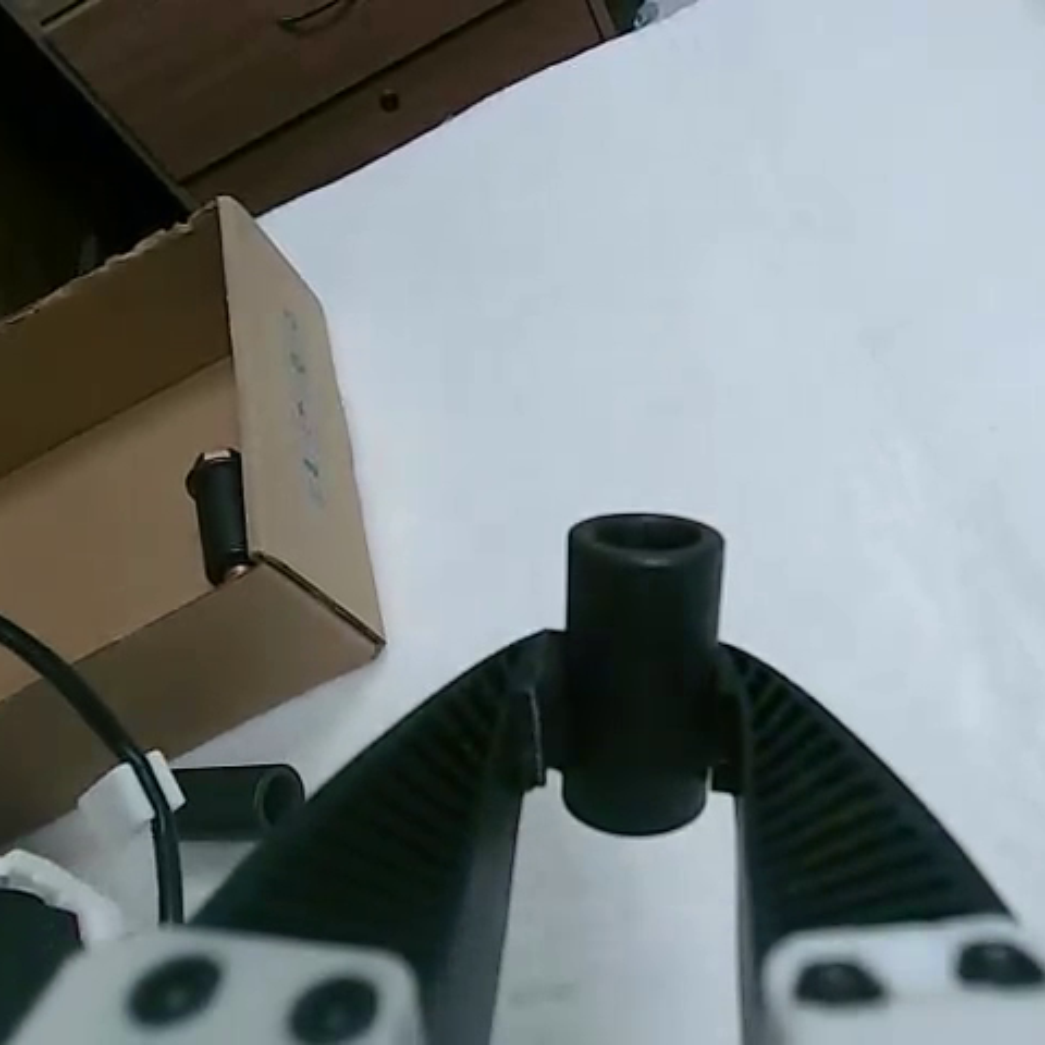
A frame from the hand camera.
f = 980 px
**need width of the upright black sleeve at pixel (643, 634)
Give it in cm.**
2 centimetres

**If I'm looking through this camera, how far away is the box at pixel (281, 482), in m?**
0.25 metres

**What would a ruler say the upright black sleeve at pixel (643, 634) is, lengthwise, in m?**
0.04 metres

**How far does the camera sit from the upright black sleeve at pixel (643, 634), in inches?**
5 inches

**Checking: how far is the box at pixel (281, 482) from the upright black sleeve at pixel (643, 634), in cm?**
17 centimetres

